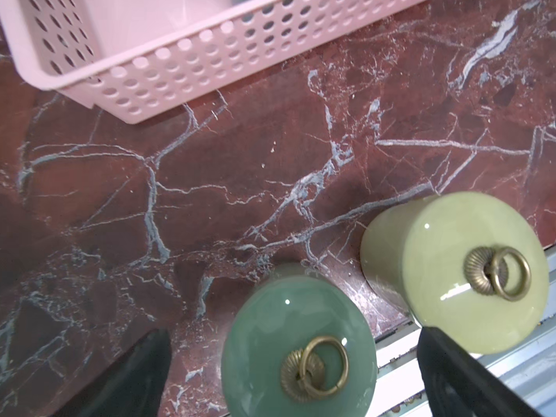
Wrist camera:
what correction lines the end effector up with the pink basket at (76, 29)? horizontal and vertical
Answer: left by 17.0cm and up by 10.0cm
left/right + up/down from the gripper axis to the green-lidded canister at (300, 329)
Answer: right by 0.3cm and down by 2.5cm
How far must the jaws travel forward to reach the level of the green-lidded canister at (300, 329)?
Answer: 2.2cm
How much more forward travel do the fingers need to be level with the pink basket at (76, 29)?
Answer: 17.4cm
